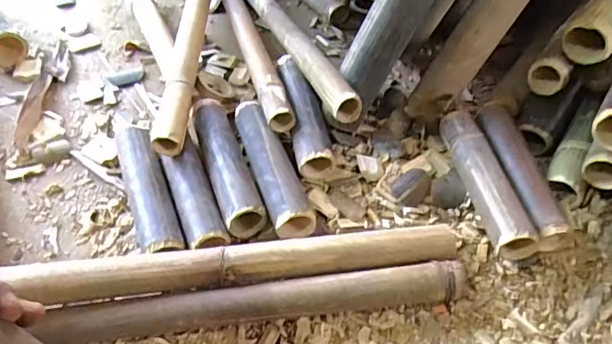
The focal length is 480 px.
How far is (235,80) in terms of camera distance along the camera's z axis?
89.8 centimetres

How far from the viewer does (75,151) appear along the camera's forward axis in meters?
0.80

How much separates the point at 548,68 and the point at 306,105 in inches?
15.17

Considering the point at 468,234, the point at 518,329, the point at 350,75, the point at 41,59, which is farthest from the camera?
the point at 41,59

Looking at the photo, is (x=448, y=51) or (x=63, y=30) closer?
(x=448, y=51)

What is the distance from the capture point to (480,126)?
0.77 meters

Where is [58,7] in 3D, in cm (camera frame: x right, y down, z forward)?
(-54.8, -36.5, 106.2)

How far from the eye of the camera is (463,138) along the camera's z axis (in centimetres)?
73.9

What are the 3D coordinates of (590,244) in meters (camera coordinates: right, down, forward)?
(0.412, 0.105, 0.694)

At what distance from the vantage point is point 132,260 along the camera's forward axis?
22.68 inches

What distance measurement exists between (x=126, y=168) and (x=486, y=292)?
0.54 m

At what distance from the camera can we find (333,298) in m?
0.58

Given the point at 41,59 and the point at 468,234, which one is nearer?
the point at 468,234

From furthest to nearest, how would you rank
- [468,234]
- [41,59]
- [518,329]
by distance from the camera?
[41,59], [468,234], [518,329]

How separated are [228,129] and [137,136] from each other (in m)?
0.14

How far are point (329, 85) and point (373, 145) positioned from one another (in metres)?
0.14

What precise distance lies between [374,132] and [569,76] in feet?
1.06

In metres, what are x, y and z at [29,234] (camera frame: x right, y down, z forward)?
(-0.403, 0.091, 0.700)

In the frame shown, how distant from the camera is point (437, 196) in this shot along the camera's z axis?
2.353 feet

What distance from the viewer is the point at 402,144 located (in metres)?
0.80

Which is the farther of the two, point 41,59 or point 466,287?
point 41,59

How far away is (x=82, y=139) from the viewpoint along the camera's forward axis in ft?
2.66

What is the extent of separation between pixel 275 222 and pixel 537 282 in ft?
1.20
